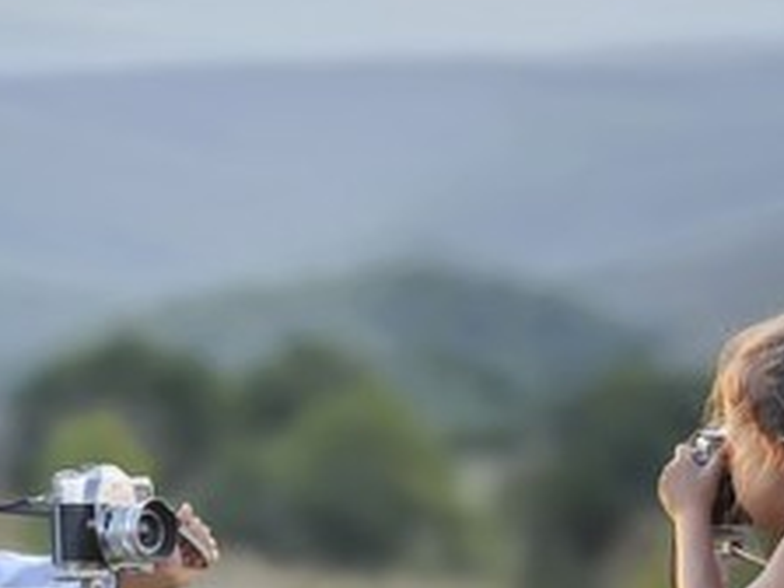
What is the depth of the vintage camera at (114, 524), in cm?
440.2
